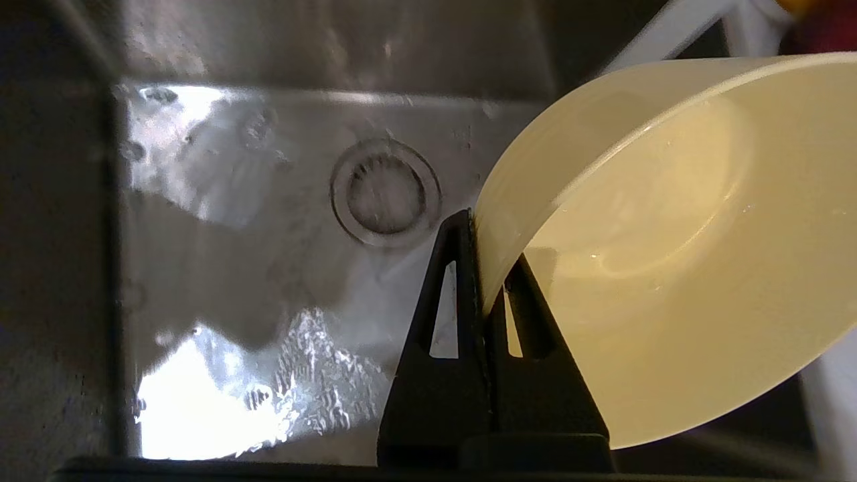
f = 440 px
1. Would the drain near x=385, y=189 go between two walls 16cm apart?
yes
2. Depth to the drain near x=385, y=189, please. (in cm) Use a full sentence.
The drain near x=385, y=189 has a depth from the camera of 45.5cm.
